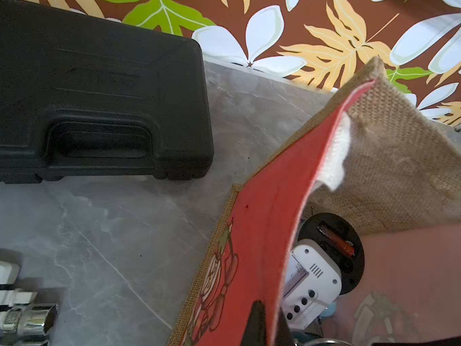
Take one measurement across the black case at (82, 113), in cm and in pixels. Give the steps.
True size ≈ 18.7 cm
Edges: (68, 175), (104, 19)
Size in pixels = √((104 - 68)² + (175 - 19)²) = 160 px
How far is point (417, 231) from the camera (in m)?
0.236
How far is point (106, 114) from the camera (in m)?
0.245
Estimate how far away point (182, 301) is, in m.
0.269
